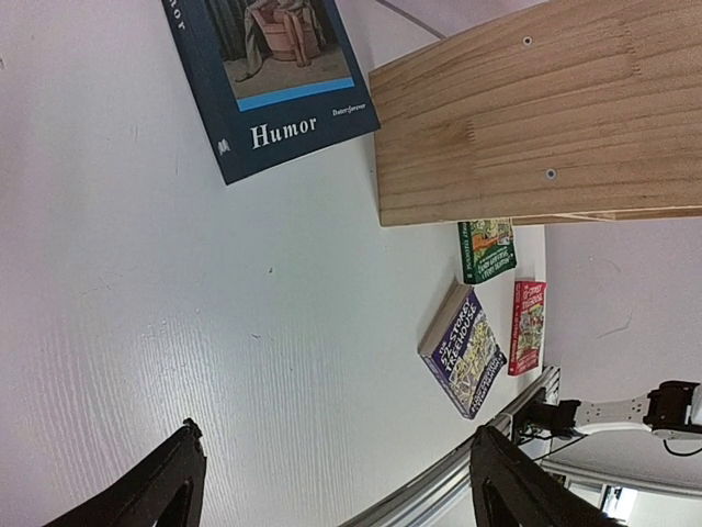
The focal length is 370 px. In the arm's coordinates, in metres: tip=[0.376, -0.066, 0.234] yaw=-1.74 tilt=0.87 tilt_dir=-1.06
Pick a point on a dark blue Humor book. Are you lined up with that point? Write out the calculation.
Dark blue Humor book: pixel (279, 88)
Where the gripper would land if lowered straight down: (143, 338)
Error right in the picture: about 0.093 m
Error up in the picture: about 0.214 m
Picture right, in the arm's axes = (cos(yaw), sin(yaw)) = (cos(-1.74), sin(-1.74)) = (-0.168, -0.986)
Picture up, in the arm's axes = (-sin(yaw), cos(yaw)) = (0.986, -0.168)
Move = error right * picture right + error up * picture up = 0.093 * (-0.168, -0.986) + 0.214 * (0.986, -0.168) = (0.195, -0.128) m
New position = tip + move = (0.376, -0.066) + (0.195, -0.128) = (0.571, -0.194) m
Distance to move = sqrt(0.195^2 + (-0.128)^2) = 0.233 m
Lined up (within 0.02 m)? 0.233 >= 0.02, so no
